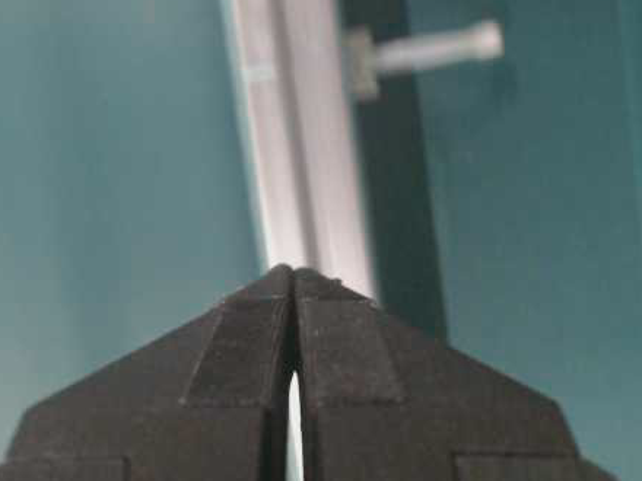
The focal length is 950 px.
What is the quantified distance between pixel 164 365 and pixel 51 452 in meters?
0.023

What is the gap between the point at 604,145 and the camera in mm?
314

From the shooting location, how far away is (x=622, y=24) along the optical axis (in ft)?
1.006

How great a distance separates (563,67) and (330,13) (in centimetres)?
9.0

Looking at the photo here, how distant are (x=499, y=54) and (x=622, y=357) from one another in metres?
0.110

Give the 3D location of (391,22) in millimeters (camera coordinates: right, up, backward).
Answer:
(23, 72, -313)

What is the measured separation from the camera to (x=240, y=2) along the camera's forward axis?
265mm

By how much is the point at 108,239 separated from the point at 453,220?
0.120 m

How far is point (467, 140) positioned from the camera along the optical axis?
0.318 meters

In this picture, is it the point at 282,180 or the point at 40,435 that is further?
the point at 282,180

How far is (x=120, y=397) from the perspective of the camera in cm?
9.2

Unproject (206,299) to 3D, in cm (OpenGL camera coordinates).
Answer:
(-4.0, -2.1, -33.3)

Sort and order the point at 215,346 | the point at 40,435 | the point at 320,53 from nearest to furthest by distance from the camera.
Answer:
1. the point at 40,435
2. the point at 215,346
3. the point at 320,53

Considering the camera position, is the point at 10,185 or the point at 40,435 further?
the point at 10,185

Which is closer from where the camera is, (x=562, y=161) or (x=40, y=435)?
(x=40, y=435)

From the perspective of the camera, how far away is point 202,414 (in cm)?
8.8

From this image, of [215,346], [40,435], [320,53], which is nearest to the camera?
[40,435]

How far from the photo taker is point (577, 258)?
32.0 cm

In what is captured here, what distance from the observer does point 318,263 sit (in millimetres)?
279

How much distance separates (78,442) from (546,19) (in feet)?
0.860

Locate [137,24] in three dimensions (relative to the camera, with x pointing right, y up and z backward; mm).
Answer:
(-62, 74, -321)

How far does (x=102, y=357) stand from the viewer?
33.8 cm

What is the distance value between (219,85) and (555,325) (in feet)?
0.461
